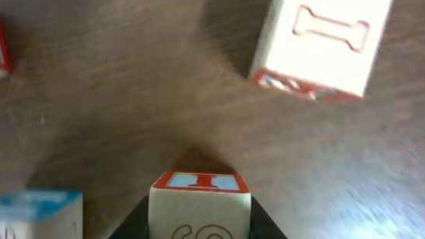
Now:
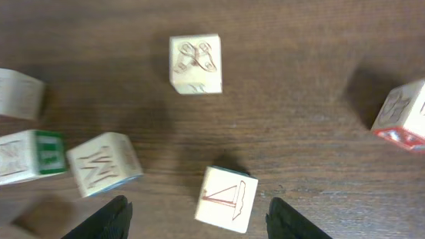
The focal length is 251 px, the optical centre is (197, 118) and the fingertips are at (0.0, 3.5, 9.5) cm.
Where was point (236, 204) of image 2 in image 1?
out of view
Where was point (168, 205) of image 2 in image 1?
out of view
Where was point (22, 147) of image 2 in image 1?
out of view
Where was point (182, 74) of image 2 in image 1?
out of view
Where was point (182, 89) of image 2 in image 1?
out of view
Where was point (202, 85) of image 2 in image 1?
out of view
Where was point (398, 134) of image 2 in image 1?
[277, 79]
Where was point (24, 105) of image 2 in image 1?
out of view
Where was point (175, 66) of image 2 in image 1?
out of view
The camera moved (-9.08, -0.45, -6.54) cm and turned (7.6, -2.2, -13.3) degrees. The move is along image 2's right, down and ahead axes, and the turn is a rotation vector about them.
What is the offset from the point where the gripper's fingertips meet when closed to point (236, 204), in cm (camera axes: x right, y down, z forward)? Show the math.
Same point in image 1: out of view, so can't triangulate
Depth by eye ~ 14.0 cm
Right of the camera = (x - centre x) * depth / focal length = (236 - 197) * 14.0 / 251 = 2.2 cm
Down from the camera = (y - centre y) * depth / focal length = (204 - 118) * 14.0 / 251 = 4.8 cm
Offset = (right, down, depth) - fingertips = (2.2, 4.8, 14.0) - (0.0, 3.5, 9.5) = (2.2, 1.3, 4.5) cm
Between the fingers? no
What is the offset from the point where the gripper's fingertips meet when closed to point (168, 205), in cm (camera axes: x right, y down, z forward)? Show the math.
Same point in image 1: out of view, so can't triangulate
Depth by eye ~ 17.3 cm
Right of the camera = (x - centre x) * depth / focal length = (168 - 197) * 17.3 / 251 = -2.0 cm
Down from the camera = (y - centre y) * depth / focal length = (205 - 118) * 17.3 / 251 = 6.0 cm
Offset = (right, down, depth) - fingertips = (-2.0, 6.0, 17.3) - (0.0, 3.5, 9.5) = (-2.0, 2.5, 7.8) cm
Between the fingers? no
